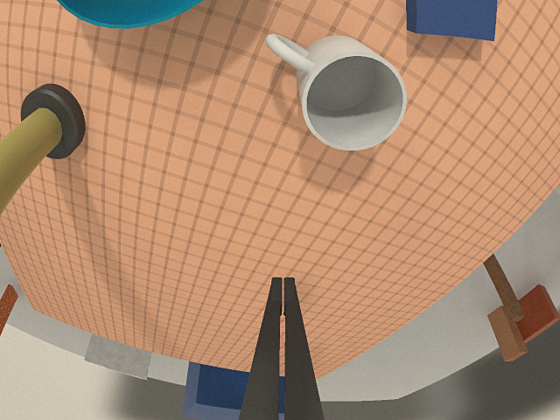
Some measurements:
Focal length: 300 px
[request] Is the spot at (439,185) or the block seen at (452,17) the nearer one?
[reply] block seen at (452,17)
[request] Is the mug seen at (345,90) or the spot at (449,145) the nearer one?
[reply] mug seen at (345,90)
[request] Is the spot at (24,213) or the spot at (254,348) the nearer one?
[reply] spot at (24,213)
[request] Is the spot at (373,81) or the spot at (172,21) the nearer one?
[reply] spot at (172,21)
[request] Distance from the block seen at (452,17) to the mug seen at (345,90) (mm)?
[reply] 124
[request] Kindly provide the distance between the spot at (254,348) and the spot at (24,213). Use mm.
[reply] 556
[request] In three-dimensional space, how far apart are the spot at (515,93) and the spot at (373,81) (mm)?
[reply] 182
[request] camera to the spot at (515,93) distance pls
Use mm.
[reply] 245
